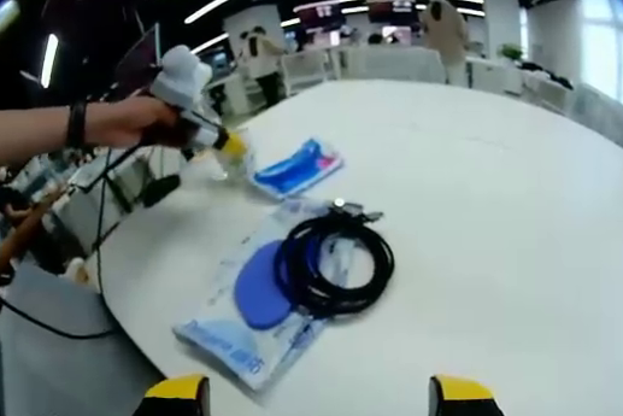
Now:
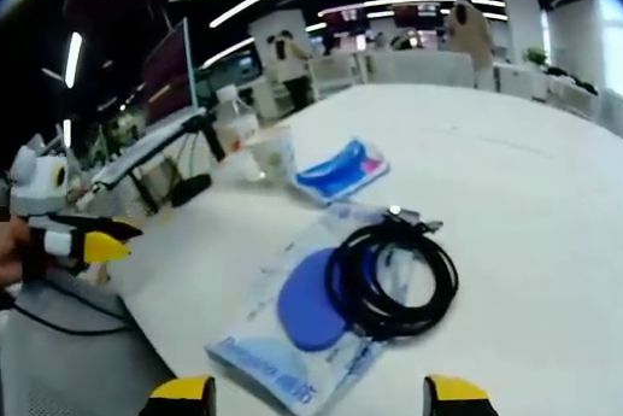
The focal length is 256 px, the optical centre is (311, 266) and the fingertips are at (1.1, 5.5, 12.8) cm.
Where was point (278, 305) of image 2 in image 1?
[235, 291]
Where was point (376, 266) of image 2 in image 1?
[320, 254]
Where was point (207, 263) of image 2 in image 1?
[175, 257]
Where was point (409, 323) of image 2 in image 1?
[347, 303]
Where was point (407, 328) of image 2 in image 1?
[346, 307]
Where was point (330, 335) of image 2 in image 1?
[278, 315]
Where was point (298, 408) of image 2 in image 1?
[248, 377]
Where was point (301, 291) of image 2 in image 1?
[254, 278]
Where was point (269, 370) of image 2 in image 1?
[225, 346]
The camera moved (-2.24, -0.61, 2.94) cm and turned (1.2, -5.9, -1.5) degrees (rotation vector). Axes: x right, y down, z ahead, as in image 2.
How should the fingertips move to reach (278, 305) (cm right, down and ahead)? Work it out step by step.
Match in image 1: (235, 291)
Lens distortion: too large to triangulate
Depth by eye ≈ 21.7 cm
Right of the camera = (x − centre x) × depth / focal length = (278 − 311) × 21.7 / 256 = -2.8 cm
Down from the camera = (y − centre y) × depth / focal length = (305 − 266) × 21.7 / 256 = 3.3 cm
Offset = (right, down, depth) − fingertips = (-2.8, 3.3, 21.7) − (1.1, 5.5, 12.8) = (-3.9, -2.2, 8.9) cm
Would the fingertips close on that exact spot? no
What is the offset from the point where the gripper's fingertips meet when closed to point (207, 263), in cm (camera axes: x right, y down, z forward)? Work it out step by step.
Match in image 1: (175, 257)
Lens distortion: too large to triangulate
Depth by eye ≈ 30.2 cm
Right of the camera ≈ -13.0 cm
Down from the camera ≈ -0.4 cm
Offset = (right, down, depth) − fingertips = (-13.0, -0.4, 30.2) − (1.1, 5.5, 12.8) = (-14.1, -5.9, 17.4) cm
Would the fingertips close on that exact spot? no
